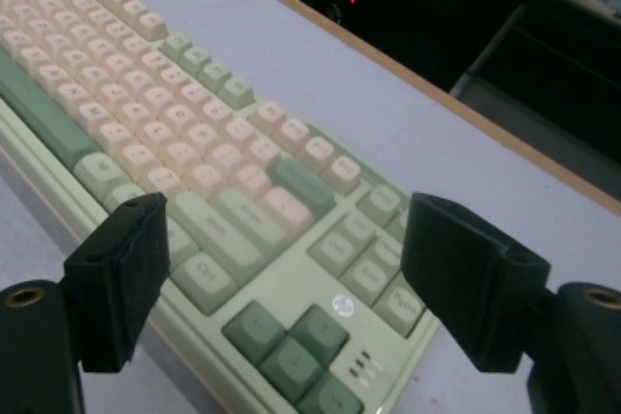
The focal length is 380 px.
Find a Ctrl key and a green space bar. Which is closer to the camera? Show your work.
Ctrl key: at (199, 278), depth ~ 14.9 cm
Green space bar: at (68, 142), depth ~ 17.6 cm
Compare the depths: 14.9 < 17.6
Closer to the camera: Ctrl key
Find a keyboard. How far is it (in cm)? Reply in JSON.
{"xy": [121, 116], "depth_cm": 20.0}
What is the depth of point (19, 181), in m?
0.187
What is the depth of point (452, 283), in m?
0.083
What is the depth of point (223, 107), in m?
0.218
